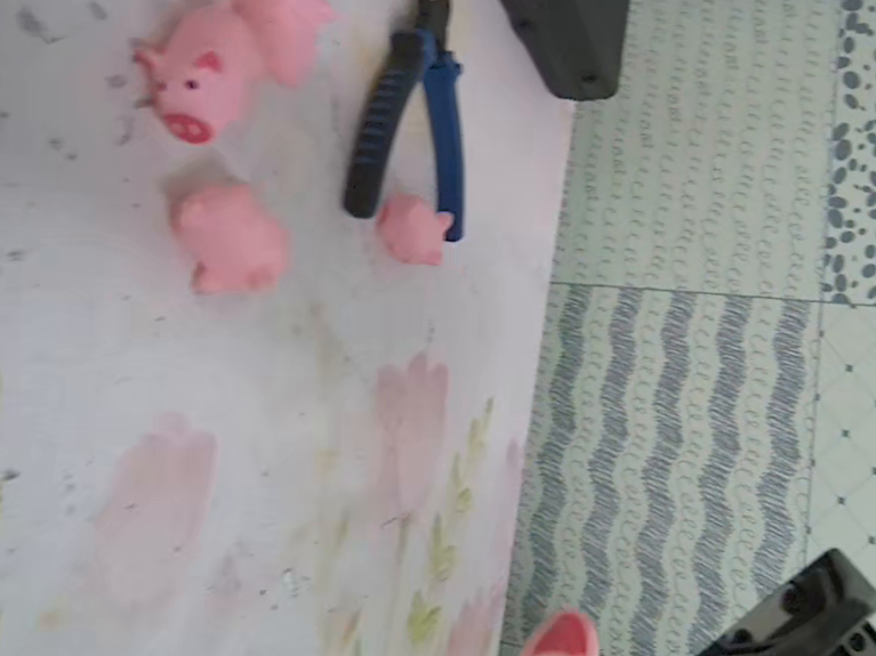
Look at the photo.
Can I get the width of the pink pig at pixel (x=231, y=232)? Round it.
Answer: 3 cm
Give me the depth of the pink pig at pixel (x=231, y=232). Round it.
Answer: 28 cm
